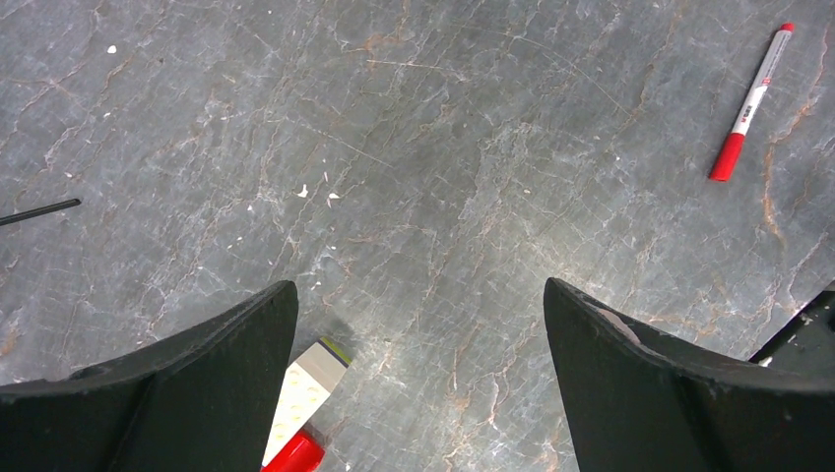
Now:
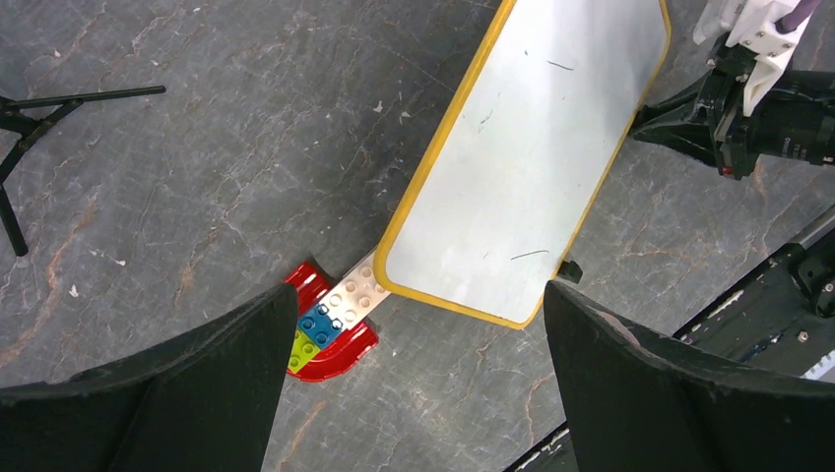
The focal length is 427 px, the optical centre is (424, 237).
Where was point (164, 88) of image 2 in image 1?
[79, 201]
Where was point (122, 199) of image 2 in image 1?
[44, 321]
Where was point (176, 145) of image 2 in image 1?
[96, 257]
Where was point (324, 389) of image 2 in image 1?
out of view
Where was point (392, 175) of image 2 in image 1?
[325, 265]
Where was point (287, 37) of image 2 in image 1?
[200, 130]
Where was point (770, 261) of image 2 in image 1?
[802, 317]
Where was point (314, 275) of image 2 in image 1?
hidden
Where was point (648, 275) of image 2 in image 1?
hidden
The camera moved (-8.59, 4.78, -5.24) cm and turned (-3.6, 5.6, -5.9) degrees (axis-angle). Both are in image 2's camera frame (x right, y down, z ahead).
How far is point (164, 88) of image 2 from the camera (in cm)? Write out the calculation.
In image 1: (79, 201)
Lens distortion: small
Corrected for the turn = (79, 201) rotated by (3.6, -5.6, 5.9) degrees = (7, 128)
Shift in x = 7 - 164 = -157 px
Pixels from centre = 7 - 424 = -417 px
Depth = (focal length × move right - pixels from centre × move ahead) / shift = (427 × (-8.59) - (-417) × (-5.24)) / (-157) = (-3667.93 - 2185.08) / (-157) = -5853.01 / (-157) = 37.3 cm
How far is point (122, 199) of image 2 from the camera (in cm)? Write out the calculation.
In image 1: (44, 321)
Lens distortion: small
Corrected for the turn = (44, 321) rotated by (3.6, -5.6, 5.9) degrees = (-41, 255)
Shift in x = -41 - 122 = -163 px
Pixels from centre = -41 - 424 = -465 px
Depth = (focal length × move right - pixels from centre × move ahead) / shift = (427 × (-8.59) - (-465) × (-5.24)) / (-163) = (-3667.93 - 2436.6) / (-163) = -6104.53 / (-163) = 37.5 cm
